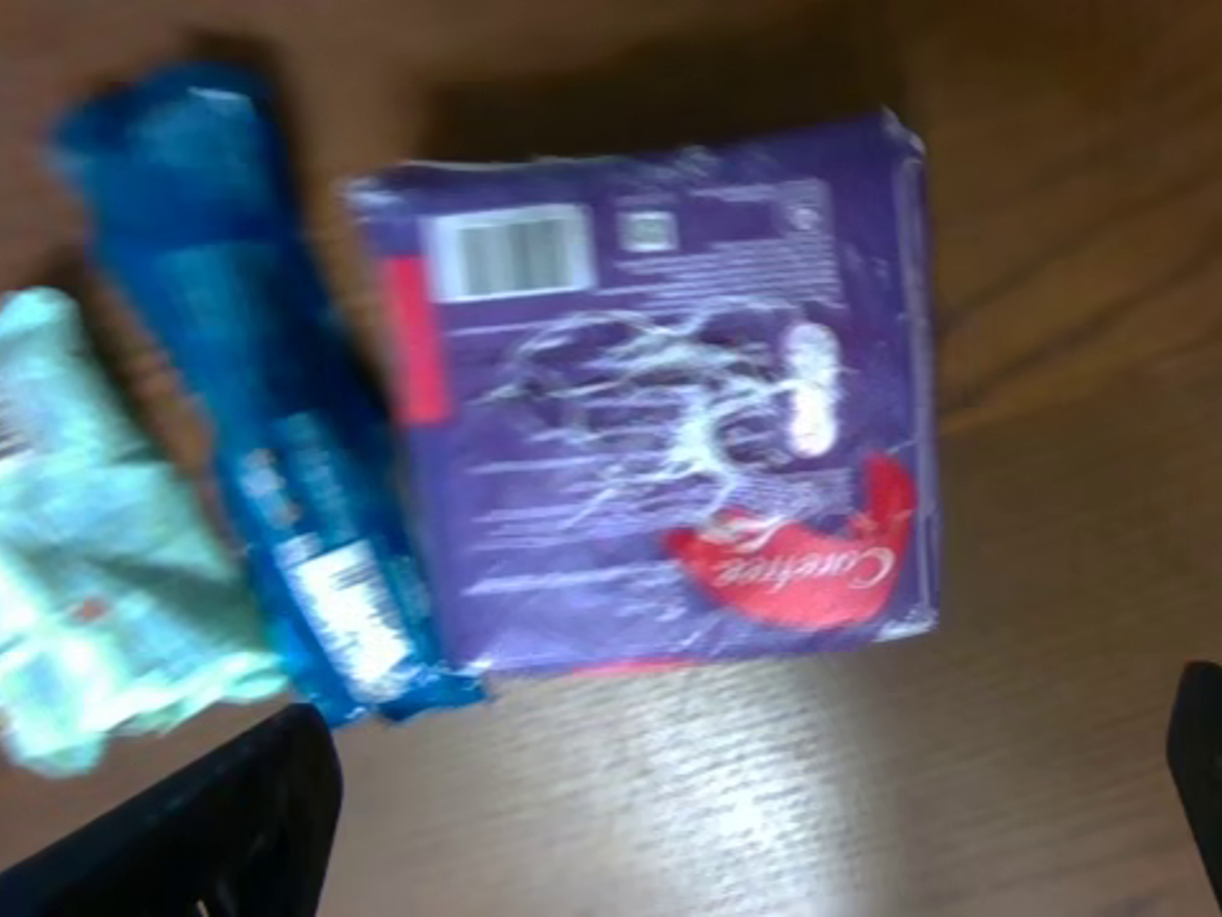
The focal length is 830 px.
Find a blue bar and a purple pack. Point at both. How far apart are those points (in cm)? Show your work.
Blue bar: at (266, 459), depth ~ 20.4 cm
Purple pack: at (660, 406), depth ~ 18.4 cm
Offset across the image ~ 10.1 cm
Depth offset = 20.4 - 18.4 = 2.0 cm
Total distance = sqrt(offset across the image**2 + depth offset**2) = sqrt(10.1**2 + 2.0**2) = 10.3 cm
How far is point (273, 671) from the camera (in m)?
0.24
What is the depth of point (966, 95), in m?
0.23
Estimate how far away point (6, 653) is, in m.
0.22
